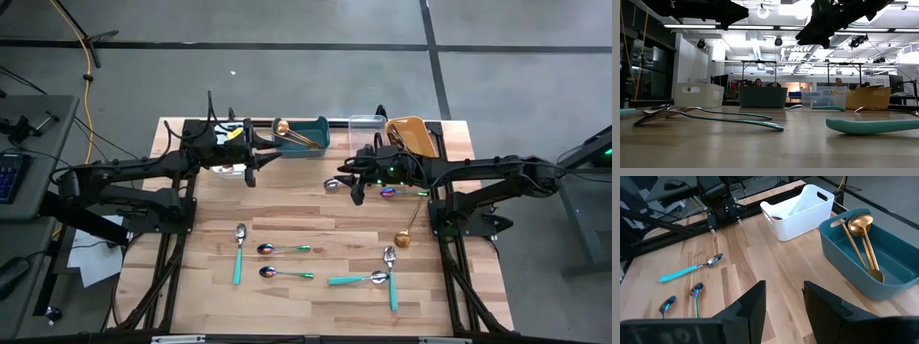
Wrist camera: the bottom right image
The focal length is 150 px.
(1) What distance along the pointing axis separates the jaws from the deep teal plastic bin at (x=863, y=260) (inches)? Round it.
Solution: ~9 inches
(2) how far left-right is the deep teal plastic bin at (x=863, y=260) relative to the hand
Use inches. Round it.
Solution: right by 8 inches
